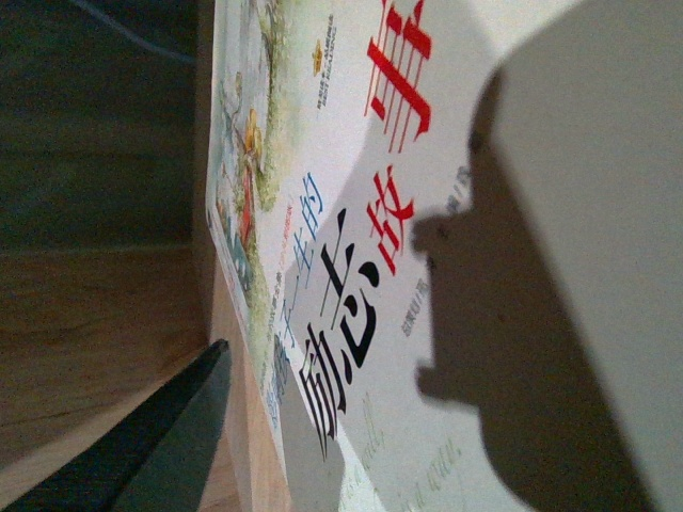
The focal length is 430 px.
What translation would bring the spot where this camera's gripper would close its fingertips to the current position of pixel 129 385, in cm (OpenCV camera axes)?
(-16.4, 6.9, 21.0)

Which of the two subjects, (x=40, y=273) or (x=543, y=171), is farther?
(x=40, y=273)

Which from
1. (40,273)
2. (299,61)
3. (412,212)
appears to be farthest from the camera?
(40,273)

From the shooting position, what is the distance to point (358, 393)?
8.2 centimetres

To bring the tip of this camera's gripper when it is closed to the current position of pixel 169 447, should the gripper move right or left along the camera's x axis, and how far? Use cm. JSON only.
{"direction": "left", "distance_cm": 3.7}

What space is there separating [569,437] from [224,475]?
0.279 m

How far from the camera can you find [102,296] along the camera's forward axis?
1.228 ft

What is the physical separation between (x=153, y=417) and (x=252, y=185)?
83 mm

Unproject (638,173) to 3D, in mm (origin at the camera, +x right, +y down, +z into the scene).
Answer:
(25, -7, 35)

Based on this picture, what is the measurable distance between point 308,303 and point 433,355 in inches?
1.84

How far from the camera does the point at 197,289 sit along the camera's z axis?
41.0cm

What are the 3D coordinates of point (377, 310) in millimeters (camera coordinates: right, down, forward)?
(6, 9, 74)

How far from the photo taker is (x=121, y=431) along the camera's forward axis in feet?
0.225

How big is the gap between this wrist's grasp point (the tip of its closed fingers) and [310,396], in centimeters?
2.0

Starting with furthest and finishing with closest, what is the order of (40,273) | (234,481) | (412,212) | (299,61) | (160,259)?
(160,259)
(40,273)
(234,481)
(299,61)
(412,212)

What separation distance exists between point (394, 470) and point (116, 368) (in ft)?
1.013

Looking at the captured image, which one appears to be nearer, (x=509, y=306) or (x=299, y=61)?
(x=509, y=306)

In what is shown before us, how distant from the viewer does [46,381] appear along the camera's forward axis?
0.298 m

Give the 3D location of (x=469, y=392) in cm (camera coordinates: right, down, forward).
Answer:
(1.6, 1.7, 5.4)

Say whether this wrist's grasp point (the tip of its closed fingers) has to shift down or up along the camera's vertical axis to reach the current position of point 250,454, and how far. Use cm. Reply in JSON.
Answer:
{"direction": "down", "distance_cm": 8.2}

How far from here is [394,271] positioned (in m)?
0.069

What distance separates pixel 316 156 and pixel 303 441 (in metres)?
0.075

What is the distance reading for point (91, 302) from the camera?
365 mm

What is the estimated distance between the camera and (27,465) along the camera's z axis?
0.831 ft

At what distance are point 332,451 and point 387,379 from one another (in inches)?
1.35

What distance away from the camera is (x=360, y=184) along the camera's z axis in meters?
0.077
